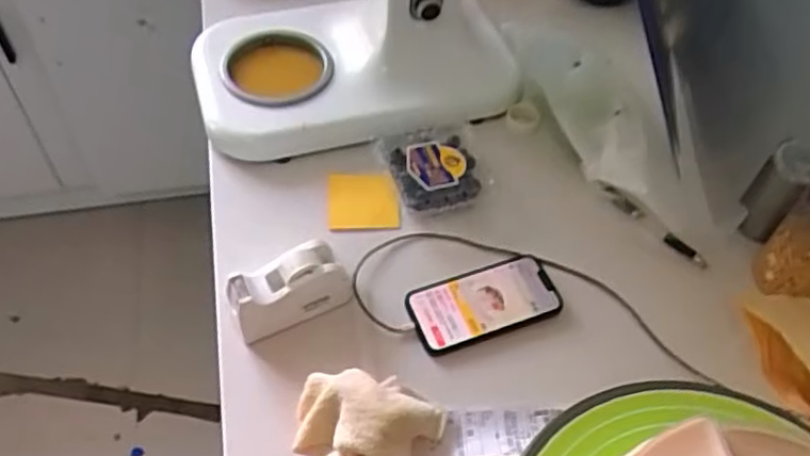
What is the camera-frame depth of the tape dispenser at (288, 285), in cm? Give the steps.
Opposite edges: (233, 313), (343, 267)
Actual size across the view ≈ 11.5 cm
Size in the image = sqrt((343 - 233)^2 + (313 - 267)^2) = 119 px
Focal length ≈ 710 px
Depth = focal length * actual size / size in the image = 710 * 11.5 / 119 = 68.6 cm
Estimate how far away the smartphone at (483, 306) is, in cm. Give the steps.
Opposite edges: (413, 327), (550, 279)
Actual size across the view ≈ 14.5 cm
Size in the image = sqrt((550 - 413)^2 + (327 - 279)^2) = 145 px
Depth = focal length * actual size / size in the image = 710 * 14.5 / 145 = 71.0 cm
